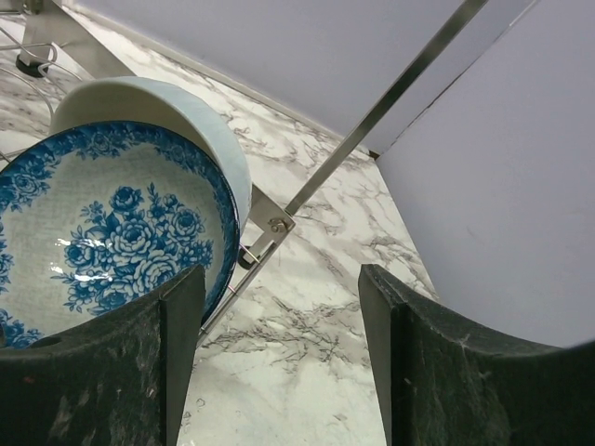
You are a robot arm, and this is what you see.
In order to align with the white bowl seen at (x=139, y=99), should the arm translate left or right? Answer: My answer: left.
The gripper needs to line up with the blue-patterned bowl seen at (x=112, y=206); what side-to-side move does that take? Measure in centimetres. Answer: Estimate: 9.6 centimetres left.
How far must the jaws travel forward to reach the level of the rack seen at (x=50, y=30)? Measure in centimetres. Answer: Something like 22.7 centimetres.
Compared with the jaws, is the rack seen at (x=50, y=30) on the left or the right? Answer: Looks like left.
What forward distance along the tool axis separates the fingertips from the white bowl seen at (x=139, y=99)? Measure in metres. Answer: It's 0.076 metres.
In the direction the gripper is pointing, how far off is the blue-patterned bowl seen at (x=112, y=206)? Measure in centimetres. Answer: 5.7 centimetres forward.
